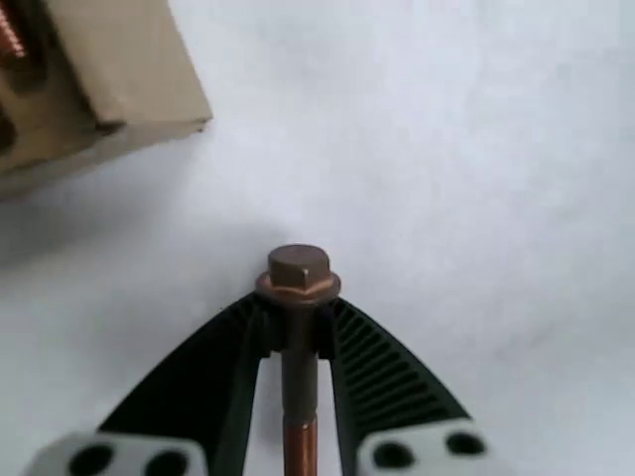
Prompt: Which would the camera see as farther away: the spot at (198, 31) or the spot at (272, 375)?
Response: the spot at (272, 375)

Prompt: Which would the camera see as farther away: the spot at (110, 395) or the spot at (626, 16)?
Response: the spot at (110, 395)

